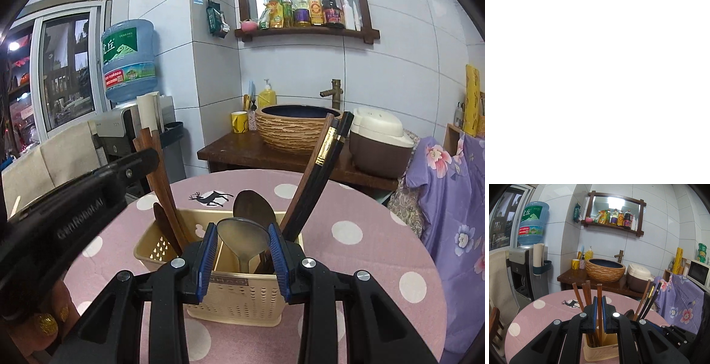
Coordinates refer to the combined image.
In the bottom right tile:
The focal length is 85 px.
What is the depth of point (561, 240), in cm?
62.2
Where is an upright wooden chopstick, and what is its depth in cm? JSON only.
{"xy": [599, 291], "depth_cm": 12.1}
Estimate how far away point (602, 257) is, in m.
1.038
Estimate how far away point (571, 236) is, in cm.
75.9
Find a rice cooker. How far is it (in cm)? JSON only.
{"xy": [639, 272], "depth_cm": 57.1}
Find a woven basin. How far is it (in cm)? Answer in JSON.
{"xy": [605, 270], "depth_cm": 63.9}
